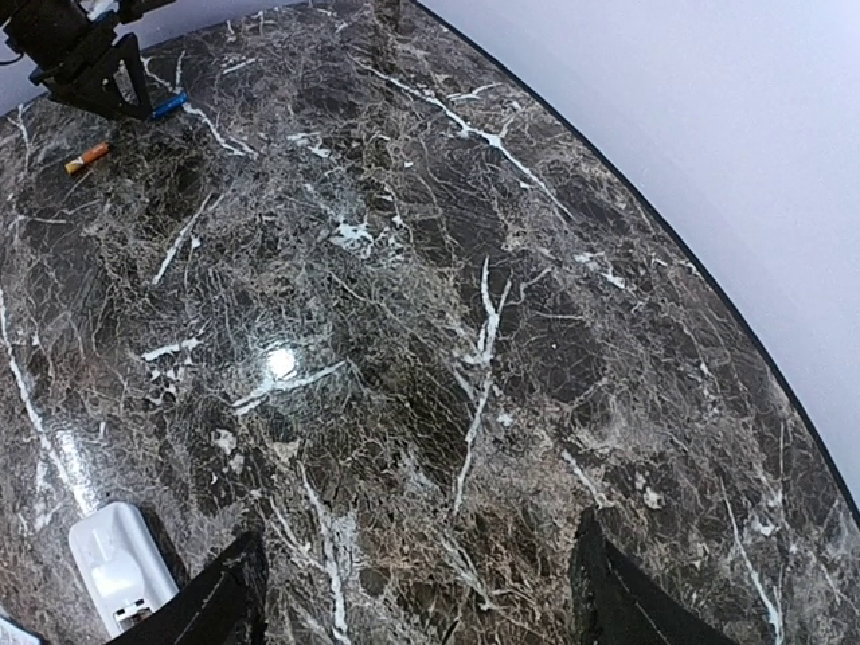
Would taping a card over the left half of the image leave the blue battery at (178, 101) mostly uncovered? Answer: No.
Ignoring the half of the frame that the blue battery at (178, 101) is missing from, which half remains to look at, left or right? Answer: Left.
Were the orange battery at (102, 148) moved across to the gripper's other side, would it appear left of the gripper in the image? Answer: No.
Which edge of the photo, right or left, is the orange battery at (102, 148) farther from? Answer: Right.
